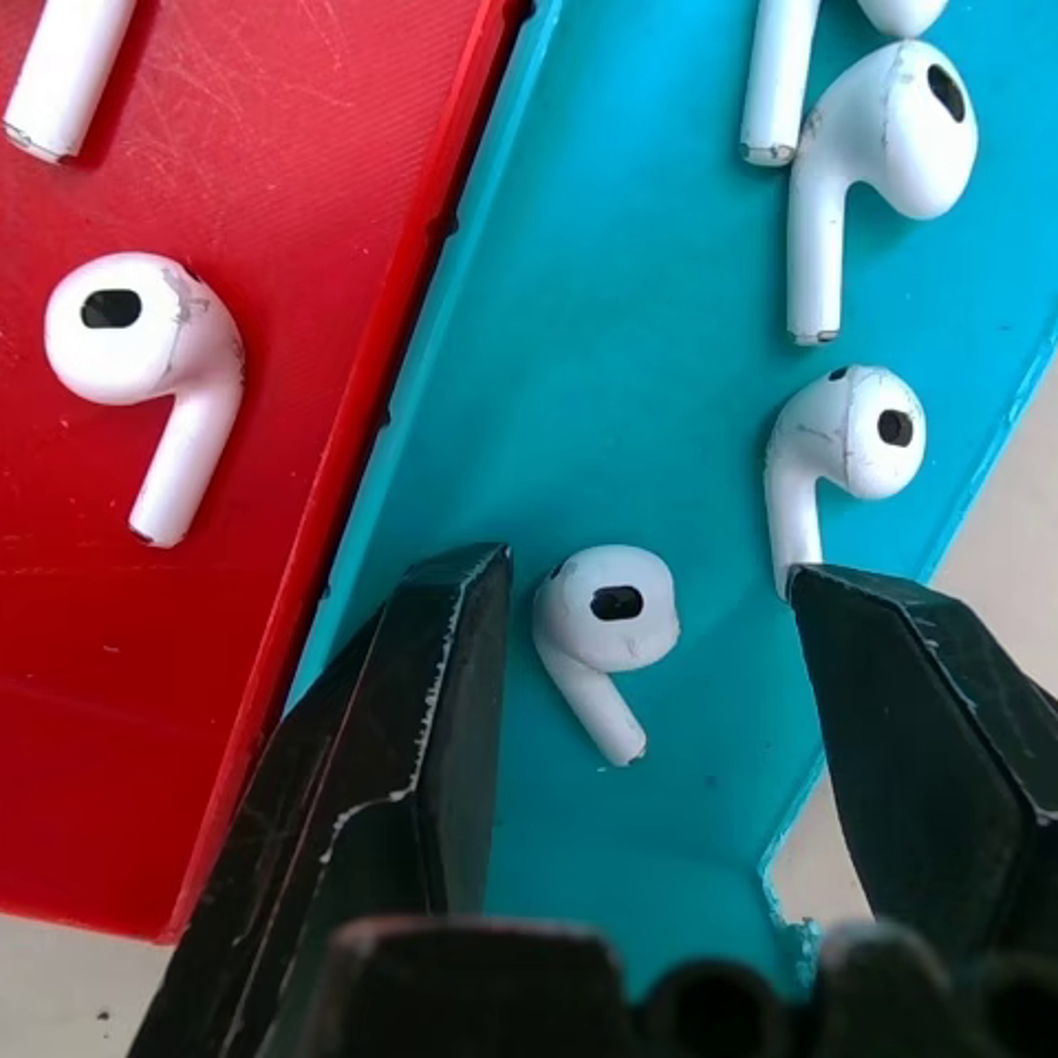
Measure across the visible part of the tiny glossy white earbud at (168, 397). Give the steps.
Real size ≈ 2.4 cm
Opposite edges: (99, 258), (208, 477)
Apparent size = √((208 - 99)² + (477 - 258)²) = 245 px
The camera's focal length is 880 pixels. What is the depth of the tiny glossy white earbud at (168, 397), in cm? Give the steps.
Distance from the camera = focal length × real size / apparent size = 880 × 2.4 / 245 = 8.6 cm
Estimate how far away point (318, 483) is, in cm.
8.6
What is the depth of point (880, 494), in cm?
10.5
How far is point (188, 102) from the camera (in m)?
0.088
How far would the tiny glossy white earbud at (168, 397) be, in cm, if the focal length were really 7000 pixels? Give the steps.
Distance from the camera = focal length × real size / apparent size = 7000 × 2.4 / 245 = 68.6 cm
